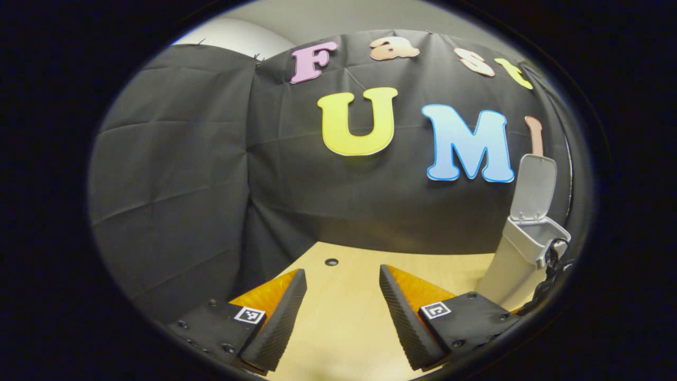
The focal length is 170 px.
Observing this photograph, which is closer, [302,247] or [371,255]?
[371,255]

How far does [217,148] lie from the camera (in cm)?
70.2

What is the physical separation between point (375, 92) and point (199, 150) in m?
0.88

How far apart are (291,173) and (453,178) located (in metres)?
0.72

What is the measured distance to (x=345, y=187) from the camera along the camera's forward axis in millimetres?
721

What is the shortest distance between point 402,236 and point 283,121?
33.65 inches

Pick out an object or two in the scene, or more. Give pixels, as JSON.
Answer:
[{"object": "lid", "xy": [535, 188]}, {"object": "bin", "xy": [516, 261]}]

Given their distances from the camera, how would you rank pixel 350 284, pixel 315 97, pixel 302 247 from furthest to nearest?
pixel 302 247, pixel 315 97, pixel 350 284

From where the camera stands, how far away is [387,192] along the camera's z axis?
663mm

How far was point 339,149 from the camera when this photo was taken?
0.68m

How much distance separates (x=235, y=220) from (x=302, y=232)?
1.371 feet

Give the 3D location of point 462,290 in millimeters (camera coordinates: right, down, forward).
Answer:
(446, 393, 399)

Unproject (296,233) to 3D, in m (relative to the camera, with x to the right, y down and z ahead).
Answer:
(-0.248, 0.238, 0.912)

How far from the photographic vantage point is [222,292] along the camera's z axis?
67.6 cm

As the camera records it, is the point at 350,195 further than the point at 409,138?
Yes

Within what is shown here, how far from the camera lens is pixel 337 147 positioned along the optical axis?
0.68m

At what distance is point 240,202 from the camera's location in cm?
88.4

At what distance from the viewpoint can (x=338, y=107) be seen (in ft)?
2.13
